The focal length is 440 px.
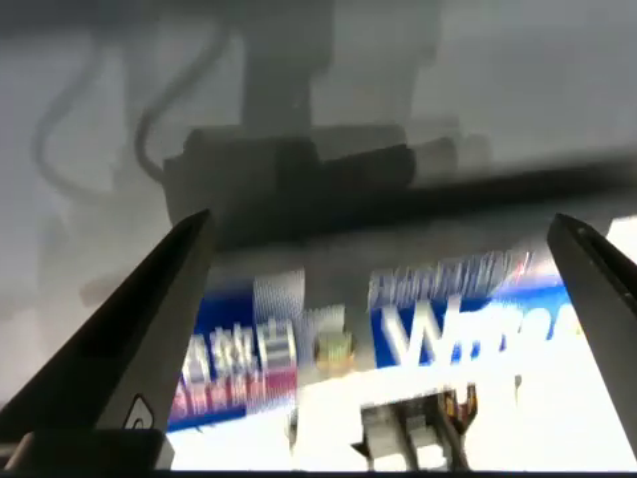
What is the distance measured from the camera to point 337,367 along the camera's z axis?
0.430ft

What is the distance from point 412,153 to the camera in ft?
0.581

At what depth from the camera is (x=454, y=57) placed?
0.561 ft

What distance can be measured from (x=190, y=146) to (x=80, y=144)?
0.040 meters

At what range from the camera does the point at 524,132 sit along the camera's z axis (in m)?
0.176

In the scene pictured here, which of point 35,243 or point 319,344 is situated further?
point 35,243

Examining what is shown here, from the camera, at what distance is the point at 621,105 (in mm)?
174

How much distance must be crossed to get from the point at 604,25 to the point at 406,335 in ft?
0.508

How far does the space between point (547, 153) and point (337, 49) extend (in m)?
0.098

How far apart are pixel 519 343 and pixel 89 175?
0.551 ft

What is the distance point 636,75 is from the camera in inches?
6.77

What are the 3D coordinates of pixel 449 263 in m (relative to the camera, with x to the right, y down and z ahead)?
(0.040, 0.007, 0.129)

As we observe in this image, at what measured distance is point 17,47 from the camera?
166 mm

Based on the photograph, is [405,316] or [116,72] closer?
[405,316]

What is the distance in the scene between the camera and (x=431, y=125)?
17.5 centimetres

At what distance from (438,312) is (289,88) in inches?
4.07

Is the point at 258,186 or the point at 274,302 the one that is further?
the point at 258,186

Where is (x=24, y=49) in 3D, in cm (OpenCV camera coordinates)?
(-10.6, -6.8, 16.6)

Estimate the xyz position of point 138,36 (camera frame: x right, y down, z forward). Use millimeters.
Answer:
(-66, -76, 168)

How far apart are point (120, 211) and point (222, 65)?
2.74 inches

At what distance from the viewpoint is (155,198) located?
0.177 m
